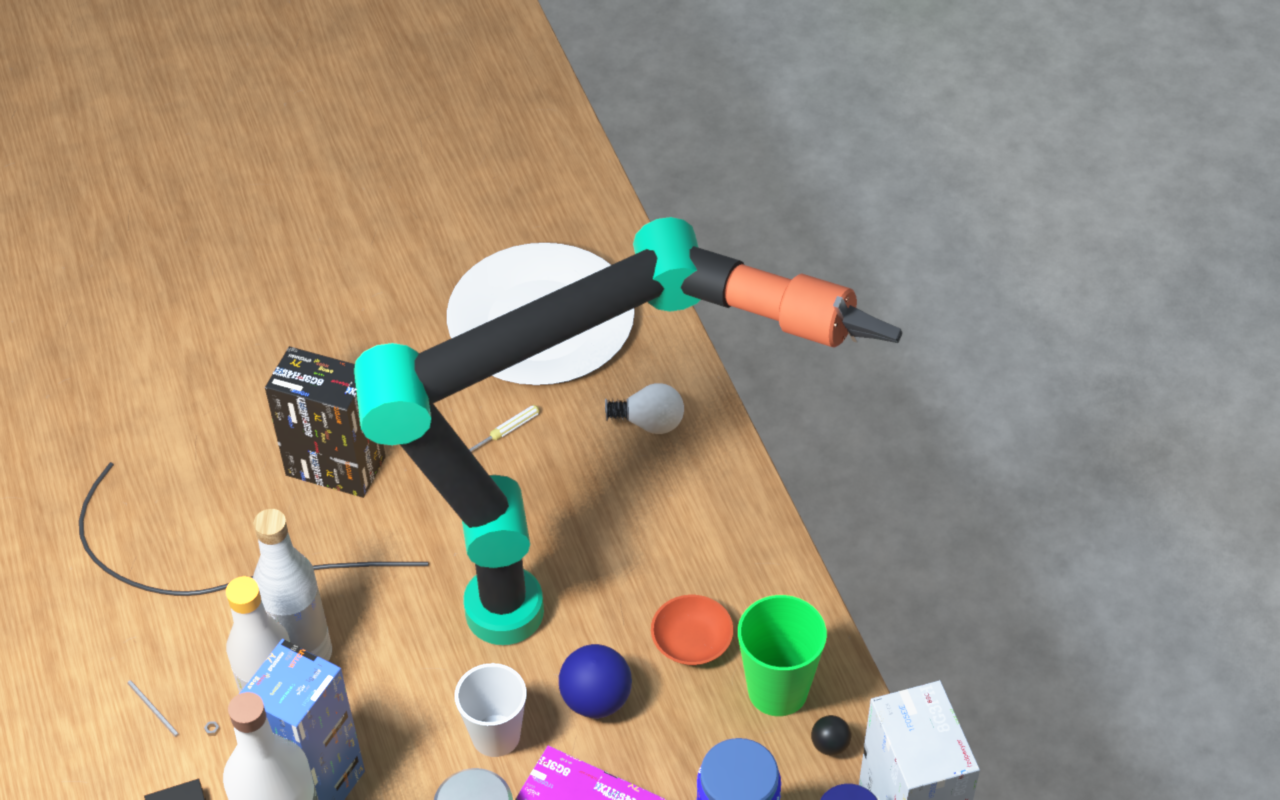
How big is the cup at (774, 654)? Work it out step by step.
Real size ~ 11.8 cm
Edge pixels: (757, 707), (793, 597)
Apparent size = sqrt((793 - 757)**2 + (707 - 597)**2) = 116 px
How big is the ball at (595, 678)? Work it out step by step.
Real size ~ 7.1 cm
Edge pixels: (595, 644), (595, 717)
Apparent size = 717 - 644 = 73 px
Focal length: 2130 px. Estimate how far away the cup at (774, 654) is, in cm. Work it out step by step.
Distance = focal length * real size / apparent size = 2130 * 11.8 / 116 = 216.7 cm
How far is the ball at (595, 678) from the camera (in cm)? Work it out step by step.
Distance = focal length * real size / apparent size = 2130 * 7.1 / 73 = 207.2 cm
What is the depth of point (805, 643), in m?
2.12
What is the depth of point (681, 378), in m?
2.41
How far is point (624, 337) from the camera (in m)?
2.43
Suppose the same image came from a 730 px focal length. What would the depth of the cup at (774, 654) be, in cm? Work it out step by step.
Distance = focal length * real size / apparent size = 730 * 11.8 / 116 = 74.3 cm
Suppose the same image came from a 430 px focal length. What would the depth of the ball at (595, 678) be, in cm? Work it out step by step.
Distance = focal length * real size / apparent size = 430 * 7.1 / 73 = 41.8 cm
